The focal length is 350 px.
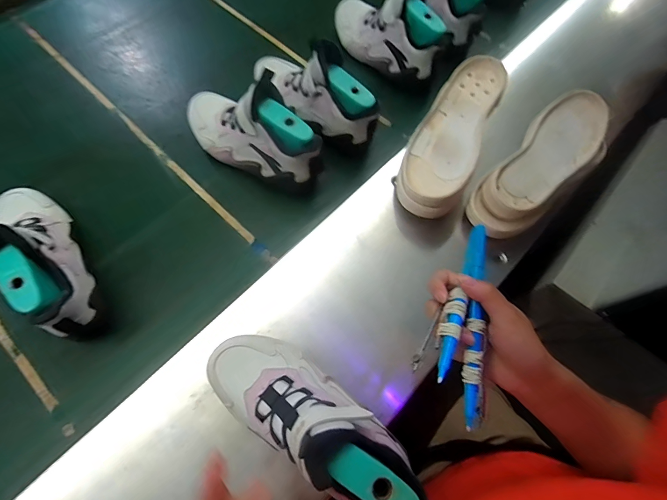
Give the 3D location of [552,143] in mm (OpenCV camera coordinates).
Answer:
(302, -146, 479)

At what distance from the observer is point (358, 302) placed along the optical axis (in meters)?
0.445

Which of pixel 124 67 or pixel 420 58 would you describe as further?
pixel 124 67

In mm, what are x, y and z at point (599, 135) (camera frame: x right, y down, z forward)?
(366, -157, 480)

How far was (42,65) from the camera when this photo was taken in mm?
625

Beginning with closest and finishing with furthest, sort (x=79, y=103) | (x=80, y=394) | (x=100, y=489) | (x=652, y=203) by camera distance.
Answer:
(x=100, y=489) < (x=80, y=394) < (x=652, y=203) < (x=79, y=103)

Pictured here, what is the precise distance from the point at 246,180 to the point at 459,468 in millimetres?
505

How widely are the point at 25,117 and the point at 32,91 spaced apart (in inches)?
2.19

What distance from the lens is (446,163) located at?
479 millimetres

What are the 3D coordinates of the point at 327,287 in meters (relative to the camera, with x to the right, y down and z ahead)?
(-0.008, 0.050, 0.448)

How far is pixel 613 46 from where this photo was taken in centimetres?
102.1

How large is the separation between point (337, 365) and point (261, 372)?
98 millimetres

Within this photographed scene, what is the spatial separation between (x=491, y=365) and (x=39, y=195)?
59.8 centimetres

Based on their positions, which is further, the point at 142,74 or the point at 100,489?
the point at 142,74

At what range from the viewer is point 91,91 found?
608mm

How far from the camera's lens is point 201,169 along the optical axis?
557 millimetres

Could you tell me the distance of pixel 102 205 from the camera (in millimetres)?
510

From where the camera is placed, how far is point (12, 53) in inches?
24.88

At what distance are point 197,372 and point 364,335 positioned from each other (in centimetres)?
20.4

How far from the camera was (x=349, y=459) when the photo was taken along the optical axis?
0.270 metres

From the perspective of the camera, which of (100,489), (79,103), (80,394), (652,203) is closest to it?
(100,489)

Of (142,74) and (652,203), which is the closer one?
(652,203)

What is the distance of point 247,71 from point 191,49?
13.8 centimetres
